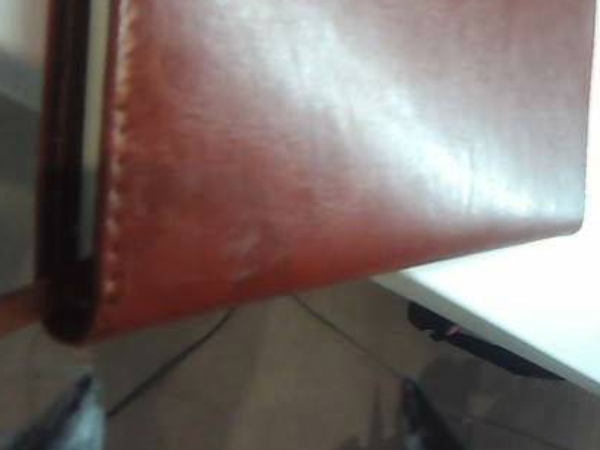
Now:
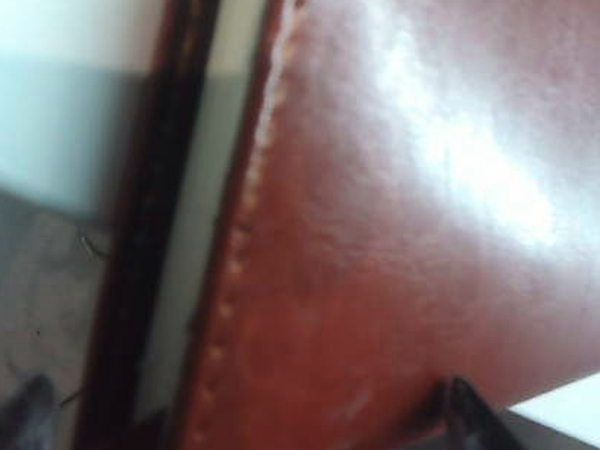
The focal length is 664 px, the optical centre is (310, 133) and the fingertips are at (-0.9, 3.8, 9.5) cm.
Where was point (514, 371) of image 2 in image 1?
[403, 231]
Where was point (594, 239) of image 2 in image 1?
[470, 125]
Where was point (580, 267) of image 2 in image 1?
[458, 148]
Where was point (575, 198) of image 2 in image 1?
[440, 89]
